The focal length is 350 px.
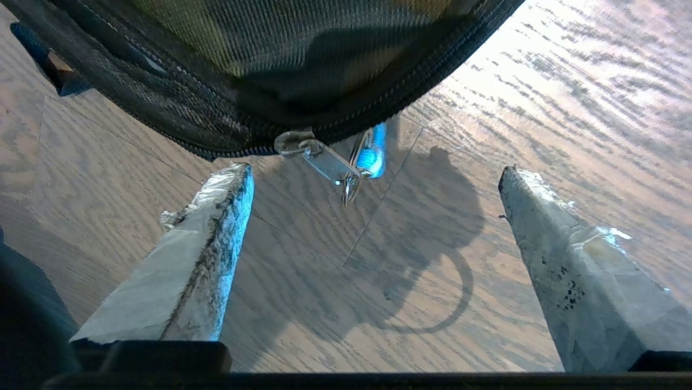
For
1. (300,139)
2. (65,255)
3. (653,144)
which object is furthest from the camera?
(65,255)

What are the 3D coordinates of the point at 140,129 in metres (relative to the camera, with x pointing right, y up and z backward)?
(-0.178, 0.059, -0.297)

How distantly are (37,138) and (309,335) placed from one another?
319 millimetres

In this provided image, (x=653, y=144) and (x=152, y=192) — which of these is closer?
(x=653, y=144)

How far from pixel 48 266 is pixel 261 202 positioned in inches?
11.23

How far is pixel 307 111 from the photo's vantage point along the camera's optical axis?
0.114 metres

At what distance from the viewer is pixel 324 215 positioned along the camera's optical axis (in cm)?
28.2

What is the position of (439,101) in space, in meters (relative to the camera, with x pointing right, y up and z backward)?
(0.063, 0.066, -0.236)

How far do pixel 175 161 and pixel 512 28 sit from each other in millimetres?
275

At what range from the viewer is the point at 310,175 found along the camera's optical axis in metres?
0.274

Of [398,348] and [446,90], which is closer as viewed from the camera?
[446,90]

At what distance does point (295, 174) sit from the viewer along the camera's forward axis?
0.277 metres

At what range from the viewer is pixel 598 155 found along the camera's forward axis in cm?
22.3

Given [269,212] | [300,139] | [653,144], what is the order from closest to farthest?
[300,139]
[653,144]
[269,212]

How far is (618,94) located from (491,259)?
134 millimetres

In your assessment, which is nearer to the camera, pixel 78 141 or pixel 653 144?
pixel 653 144

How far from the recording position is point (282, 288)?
0.315 meters

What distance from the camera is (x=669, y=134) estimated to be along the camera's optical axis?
0.211 metres

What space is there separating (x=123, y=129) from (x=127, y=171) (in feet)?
0.128

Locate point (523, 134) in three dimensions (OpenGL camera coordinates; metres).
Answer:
(0.118, 0.043, -0.230)

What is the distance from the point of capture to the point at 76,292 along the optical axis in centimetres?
38.6

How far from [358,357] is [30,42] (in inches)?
15.10

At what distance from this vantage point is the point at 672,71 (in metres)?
0.201
